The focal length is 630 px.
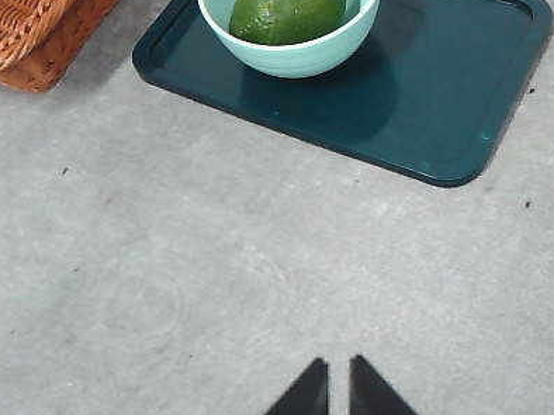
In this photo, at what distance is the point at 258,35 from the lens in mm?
401

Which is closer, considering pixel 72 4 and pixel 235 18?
pixel 235 18

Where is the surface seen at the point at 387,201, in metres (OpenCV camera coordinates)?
(0.067, -0.004, 0.381)

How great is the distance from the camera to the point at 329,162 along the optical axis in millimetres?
404

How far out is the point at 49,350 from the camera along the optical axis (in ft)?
1.233

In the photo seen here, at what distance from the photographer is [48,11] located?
0.428m

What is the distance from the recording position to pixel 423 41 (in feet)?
1.422

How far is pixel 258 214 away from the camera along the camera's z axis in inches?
15.54

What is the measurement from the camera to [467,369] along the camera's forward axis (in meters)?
0.322

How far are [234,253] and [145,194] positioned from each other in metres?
0.077

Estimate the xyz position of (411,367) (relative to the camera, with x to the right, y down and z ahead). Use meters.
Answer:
(0.071, 0.085, 0.329)

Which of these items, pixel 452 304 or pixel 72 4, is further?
pixel 72 4

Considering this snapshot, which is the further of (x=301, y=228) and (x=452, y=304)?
(x=301, y=228)

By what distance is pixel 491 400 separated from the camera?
0.312 metres

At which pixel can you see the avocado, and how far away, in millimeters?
[287,3], 396 millimeters

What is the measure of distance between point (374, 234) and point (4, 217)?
240 millimetres

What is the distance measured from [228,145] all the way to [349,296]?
0.447 ft

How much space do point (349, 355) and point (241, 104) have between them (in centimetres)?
18.9
